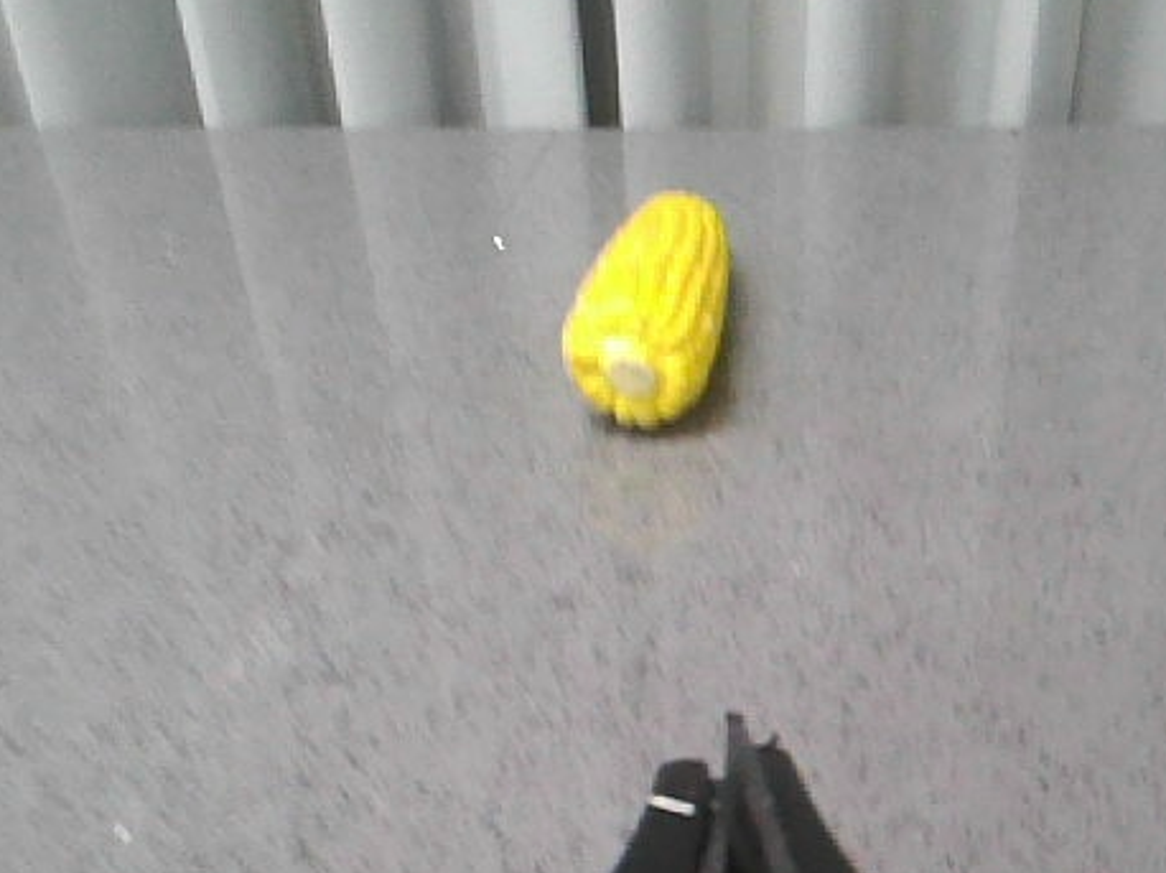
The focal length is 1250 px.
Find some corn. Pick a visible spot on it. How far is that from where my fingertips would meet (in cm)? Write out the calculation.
Where the fingertips would meet: pixel (739, 853), depth ~ 11.7 cm
Corn: pixel (650, 304), depth ~ 42.0 cm
Ahead = object depth - fingertip depth = 42.0 - 11.7 = 30.3 cm
Right of the fingertips ~ -2.2 cm
Down from the fingertips ~ -10.1 cm
Total distance = sqrt(ahead**2 + right**2 + down**2) = sqrt(30.3**2 + (-2.2)**2 + (-10.1)**2) = 32.0 cm
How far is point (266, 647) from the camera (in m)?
0.334
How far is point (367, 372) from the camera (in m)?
0.480
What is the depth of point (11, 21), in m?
0.756
